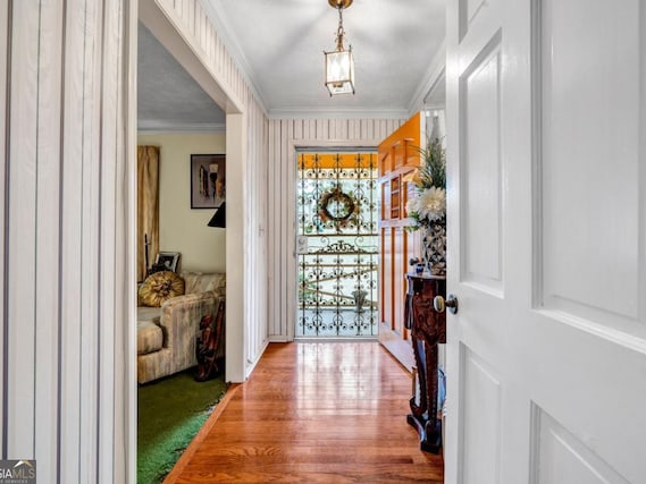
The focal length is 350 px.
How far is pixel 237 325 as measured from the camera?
283cm

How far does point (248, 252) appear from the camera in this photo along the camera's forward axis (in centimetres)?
304

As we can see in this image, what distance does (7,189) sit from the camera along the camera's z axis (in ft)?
2.69

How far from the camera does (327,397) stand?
256 cm

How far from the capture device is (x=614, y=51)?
0.51 meters

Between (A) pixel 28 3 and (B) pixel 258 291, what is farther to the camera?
(B) pixel 258 291

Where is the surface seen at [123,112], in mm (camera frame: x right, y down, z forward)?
(-724, -469, 1284)

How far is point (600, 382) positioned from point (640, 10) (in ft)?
1.71

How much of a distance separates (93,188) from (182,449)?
5.08 ft

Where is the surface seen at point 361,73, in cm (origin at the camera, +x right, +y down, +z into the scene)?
(34, -148, 308)

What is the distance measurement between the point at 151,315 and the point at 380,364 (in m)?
2.16

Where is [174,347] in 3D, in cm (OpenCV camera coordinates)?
(-126, 90, 300)

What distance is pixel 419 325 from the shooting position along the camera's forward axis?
1.94 metres

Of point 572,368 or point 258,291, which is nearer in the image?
point 572,368

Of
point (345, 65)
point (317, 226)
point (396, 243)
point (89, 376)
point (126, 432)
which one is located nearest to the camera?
point (89, 376)

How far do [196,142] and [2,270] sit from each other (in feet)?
12.8

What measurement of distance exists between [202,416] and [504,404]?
2078mm

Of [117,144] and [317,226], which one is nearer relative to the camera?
[117,144]

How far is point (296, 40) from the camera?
2.55 m

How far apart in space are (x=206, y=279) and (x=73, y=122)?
2978 millimetres

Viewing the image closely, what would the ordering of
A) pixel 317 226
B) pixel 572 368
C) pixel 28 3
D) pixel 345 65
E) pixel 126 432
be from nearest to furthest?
pixel 572 368 < pixel 28 3 < pixel 126 432 < pixel 345 65 < pixel 317 226

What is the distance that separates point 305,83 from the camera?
3.29 m

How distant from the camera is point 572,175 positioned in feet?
1.96
